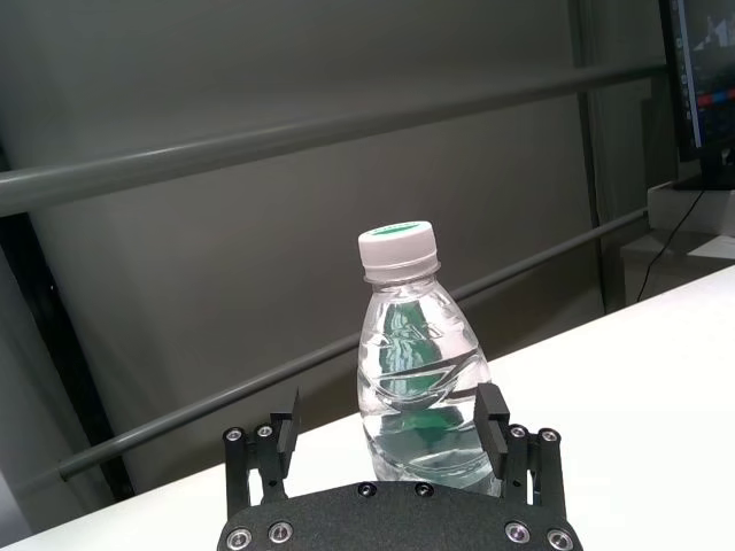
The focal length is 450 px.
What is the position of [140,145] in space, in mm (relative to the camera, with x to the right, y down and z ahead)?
(-351, -204, 703)

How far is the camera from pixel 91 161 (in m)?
0.539

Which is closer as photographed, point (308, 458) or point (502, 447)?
point (502, 447)

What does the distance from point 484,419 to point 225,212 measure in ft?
2.270

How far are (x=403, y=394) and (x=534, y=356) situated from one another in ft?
1.189

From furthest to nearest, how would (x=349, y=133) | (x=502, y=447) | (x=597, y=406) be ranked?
(x=349, y=133) → (x=597, y=406) → (x=502, y=447)

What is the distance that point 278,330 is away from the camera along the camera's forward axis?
842 millimetres

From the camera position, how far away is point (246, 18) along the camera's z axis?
74.6cm

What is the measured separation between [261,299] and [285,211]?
0.164m

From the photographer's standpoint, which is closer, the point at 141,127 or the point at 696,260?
the point at 141,127

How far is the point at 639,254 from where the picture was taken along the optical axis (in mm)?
931

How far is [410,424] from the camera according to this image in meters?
0.183

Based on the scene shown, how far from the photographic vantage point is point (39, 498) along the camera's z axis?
1.433ft

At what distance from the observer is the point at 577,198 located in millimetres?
1148

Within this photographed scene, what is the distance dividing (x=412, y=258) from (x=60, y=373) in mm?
732

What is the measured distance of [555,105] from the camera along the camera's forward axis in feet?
3.514

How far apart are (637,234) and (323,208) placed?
0.799 m

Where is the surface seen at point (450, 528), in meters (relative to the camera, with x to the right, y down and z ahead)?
(0.018, 0.054, 0.095)

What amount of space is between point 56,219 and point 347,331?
0.528 m

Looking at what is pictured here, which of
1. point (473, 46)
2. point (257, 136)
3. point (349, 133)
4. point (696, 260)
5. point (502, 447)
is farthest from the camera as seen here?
point (473, 46)

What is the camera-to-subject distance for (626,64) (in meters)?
0.925

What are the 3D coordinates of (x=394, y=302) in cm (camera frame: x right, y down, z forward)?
(1.3, 1.1, 18.3)

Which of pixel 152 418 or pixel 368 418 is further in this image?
pixel 152 418
